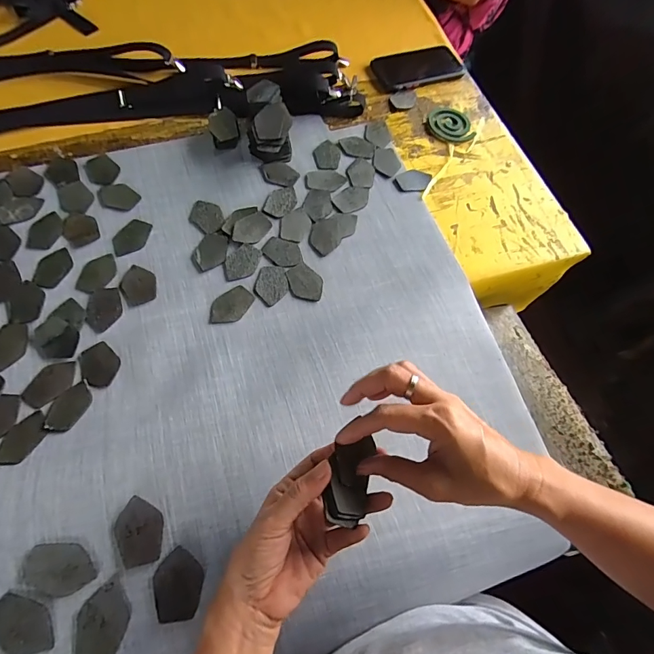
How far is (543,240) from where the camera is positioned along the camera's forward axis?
566mm

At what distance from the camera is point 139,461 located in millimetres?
372

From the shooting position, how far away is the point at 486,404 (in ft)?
1.52

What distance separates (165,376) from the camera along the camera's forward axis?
1.413ft

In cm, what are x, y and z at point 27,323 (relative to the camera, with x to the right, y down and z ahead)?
(-33.9, -0.3, 45.9)

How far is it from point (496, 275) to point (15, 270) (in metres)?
0.60

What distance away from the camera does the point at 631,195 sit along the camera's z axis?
1.19 metres

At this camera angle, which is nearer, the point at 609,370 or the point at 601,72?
the point at 601,72

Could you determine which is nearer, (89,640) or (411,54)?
(89,640)

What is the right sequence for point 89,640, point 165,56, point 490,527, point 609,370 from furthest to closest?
point 609,370 > point 165,56 > point 490,527 > point 89,640

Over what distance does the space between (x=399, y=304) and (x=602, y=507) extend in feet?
0.93

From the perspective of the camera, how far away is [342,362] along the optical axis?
0.45 meters

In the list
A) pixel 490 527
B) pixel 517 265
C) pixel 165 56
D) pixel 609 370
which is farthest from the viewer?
pixel 609 370

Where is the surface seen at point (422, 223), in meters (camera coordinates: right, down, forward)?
(0.132, -0.143, 0.560)

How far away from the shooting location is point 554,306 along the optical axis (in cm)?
152.9

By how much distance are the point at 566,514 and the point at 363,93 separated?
0.65 m

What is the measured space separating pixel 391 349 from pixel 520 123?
1.38 m

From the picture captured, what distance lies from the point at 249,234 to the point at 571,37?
4.185 ft

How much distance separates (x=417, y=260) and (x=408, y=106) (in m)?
0.30

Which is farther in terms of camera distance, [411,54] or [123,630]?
[411,54]

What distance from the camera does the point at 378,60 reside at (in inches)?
27.34

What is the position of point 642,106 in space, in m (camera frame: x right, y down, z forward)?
(0.858, -0.600, 1.106)

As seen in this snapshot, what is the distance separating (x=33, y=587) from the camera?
329 millimetres
